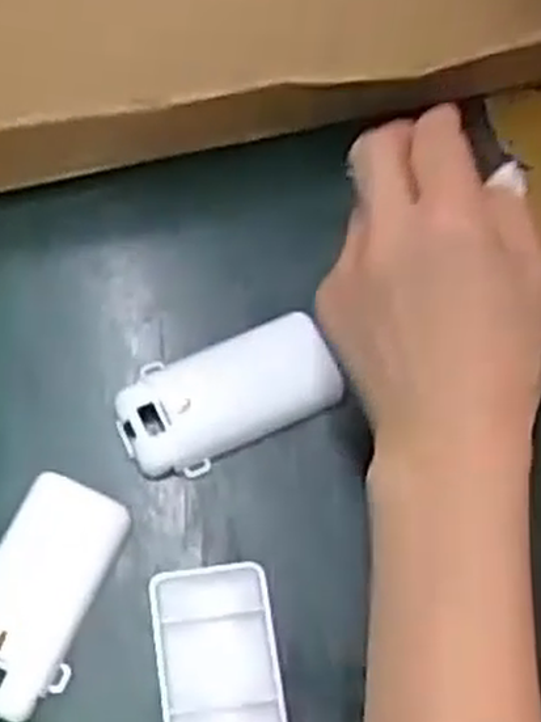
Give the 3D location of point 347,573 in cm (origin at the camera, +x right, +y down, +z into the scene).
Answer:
(3.1, 8.5, 41.4)

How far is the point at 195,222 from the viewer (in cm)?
47.7

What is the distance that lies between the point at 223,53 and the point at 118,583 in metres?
0.388

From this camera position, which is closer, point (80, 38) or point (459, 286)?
point (459, 286)

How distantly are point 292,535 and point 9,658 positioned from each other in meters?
0.121

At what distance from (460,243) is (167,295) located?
0.554 feet

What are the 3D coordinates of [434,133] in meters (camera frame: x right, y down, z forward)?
(0.056, -0.079, 0.362)

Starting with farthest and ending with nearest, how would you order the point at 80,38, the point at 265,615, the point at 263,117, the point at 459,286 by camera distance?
1. the point at 80,38
2. the point at 263,117
3. the point at 265,615
4. the point at 459,286

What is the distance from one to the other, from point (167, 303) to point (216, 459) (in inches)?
2.93

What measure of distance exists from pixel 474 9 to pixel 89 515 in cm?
44.1

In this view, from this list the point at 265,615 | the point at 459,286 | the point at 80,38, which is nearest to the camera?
the point at 459,286

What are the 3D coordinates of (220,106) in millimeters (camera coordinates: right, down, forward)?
(-21, -108, 442)

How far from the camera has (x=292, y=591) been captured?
412 mm

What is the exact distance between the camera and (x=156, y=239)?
1.537 ft

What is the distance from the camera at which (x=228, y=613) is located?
0.397m

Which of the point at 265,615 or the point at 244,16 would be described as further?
the point at 244,16

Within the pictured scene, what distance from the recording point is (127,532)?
1.359 ft

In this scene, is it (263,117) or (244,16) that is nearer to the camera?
(263,117)

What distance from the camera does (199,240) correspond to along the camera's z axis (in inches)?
18.46

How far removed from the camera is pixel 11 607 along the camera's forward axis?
392mm

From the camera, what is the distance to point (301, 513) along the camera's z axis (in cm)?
42.2

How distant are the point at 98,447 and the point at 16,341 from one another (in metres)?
0.061

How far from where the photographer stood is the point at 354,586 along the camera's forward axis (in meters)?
0.413
